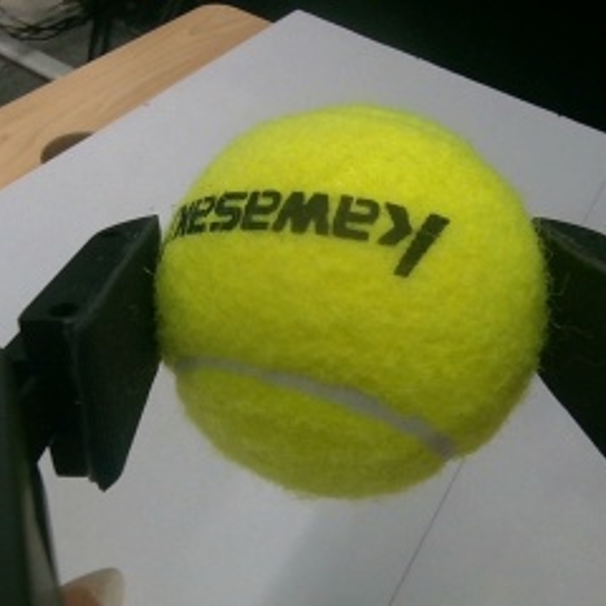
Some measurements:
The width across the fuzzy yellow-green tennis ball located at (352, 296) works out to 6.4 cm.
